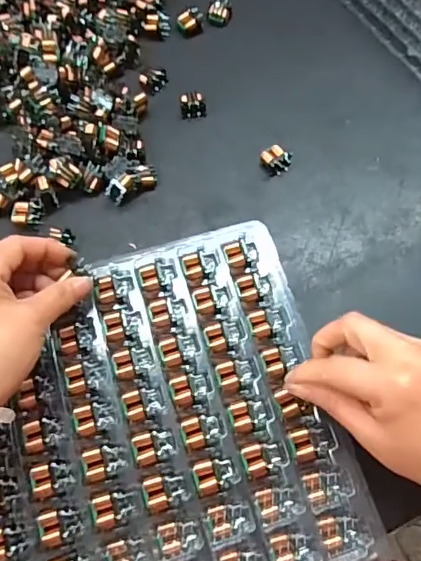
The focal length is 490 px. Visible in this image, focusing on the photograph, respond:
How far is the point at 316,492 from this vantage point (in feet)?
0.999

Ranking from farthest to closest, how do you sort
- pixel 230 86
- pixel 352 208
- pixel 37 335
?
pixel 230 86, pixel 352 208, pixel 37 335

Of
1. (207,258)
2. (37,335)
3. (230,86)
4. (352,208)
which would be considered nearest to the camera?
(37,335)

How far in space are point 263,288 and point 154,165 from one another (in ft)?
0.490

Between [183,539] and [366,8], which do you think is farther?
[366,8]

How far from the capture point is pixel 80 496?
0.969ft

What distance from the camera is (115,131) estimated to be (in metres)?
0.398

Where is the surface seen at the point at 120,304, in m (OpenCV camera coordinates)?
(-0.063, 0.017, 0.342)

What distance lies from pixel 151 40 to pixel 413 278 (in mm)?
324

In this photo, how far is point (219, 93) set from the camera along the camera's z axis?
1.468 feet

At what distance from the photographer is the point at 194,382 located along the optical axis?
320 millimetres

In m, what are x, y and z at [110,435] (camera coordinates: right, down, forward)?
(-0.064, 0.100, 0.311)

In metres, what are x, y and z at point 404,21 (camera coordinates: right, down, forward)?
(0.180, -0.240, 0.452)

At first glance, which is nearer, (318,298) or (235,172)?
(318,298)

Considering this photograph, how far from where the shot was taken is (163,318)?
0.339 metres

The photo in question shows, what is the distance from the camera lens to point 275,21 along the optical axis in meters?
0.481

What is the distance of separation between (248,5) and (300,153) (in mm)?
181

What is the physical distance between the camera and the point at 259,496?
304 mm

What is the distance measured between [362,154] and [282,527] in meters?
0.305

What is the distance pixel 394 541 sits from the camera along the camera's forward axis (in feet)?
3.027

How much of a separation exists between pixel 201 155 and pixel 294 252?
0.120 meters

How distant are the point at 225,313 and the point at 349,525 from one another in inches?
6.14

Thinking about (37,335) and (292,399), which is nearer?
(37,335)
